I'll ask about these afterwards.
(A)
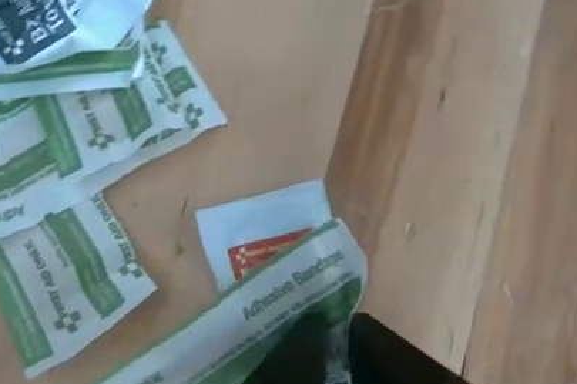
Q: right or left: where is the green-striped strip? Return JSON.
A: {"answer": "left"}
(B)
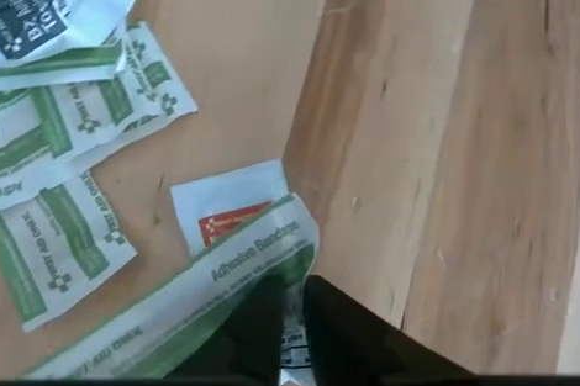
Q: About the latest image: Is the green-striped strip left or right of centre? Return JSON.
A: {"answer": "left"}
